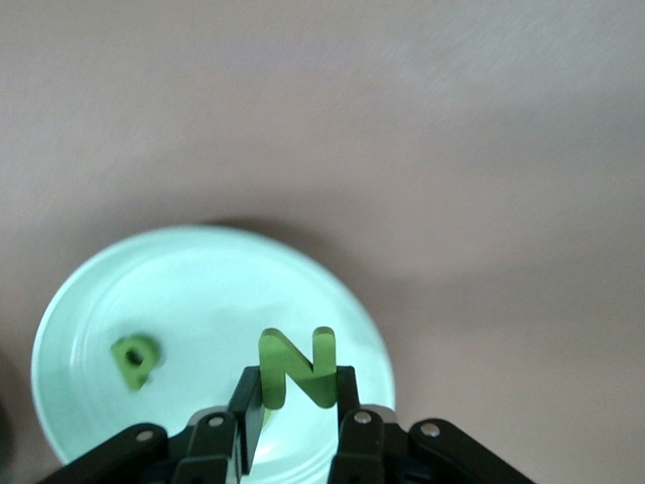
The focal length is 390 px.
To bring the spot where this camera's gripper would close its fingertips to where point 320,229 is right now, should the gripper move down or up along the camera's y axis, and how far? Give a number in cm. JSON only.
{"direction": "up", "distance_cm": 6.8}

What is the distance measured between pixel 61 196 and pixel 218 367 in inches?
5.18

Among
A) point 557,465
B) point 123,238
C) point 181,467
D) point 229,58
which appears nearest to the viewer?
point 181,467

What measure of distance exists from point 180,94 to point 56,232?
10.8 cm

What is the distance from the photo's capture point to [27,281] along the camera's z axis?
9.06 inches

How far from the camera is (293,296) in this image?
21.5 centimetres

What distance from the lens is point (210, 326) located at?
0.224 m

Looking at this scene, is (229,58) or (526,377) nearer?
(229,58)

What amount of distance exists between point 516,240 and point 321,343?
0.440 ft

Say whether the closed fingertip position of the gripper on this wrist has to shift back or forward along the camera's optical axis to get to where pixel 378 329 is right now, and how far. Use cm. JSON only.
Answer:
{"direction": "forward", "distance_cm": 6.7}

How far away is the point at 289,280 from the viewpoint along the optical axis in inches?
8.31

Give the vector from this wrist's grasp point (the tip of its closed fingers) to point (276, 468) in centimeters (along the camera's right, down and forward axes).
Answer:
(-1.9, 8.2, 8.0)

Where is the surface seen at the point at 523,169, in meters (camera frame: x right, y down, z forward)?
(0.105, -0.039, 0.205)

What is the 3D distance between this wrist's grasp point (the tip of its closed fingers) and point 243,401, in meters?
0.039

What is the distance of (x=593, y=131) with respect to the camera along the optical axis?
0.652ft

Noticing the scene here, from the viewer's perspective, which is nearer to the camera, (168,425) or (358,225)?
(358,225)

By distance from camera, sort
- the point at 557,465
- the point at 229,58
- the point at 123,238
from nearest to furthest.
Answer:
the point at 229,58 < the point at 123,238 < the point at 557,465

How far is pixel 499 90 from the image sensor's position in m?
0.195

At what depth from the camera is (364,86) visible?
197 millimetres

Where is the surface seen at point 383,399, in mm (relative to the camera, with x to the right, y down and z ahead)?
(31, 82, 205)

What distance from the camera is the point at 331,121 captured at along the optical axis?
7.94 inches

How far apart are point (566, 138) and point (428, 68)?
8.1 cm

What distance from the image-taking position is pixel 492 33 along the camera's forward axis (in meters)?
0.189

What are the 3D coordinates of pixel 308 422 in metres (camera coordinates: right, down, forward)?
(-0.010, 0.109, 0.235)

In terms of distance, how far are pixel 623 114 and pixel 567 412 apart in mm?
177

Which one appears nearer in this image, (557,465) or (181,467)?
(181,467)

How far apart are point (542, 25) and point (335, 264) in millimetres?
158
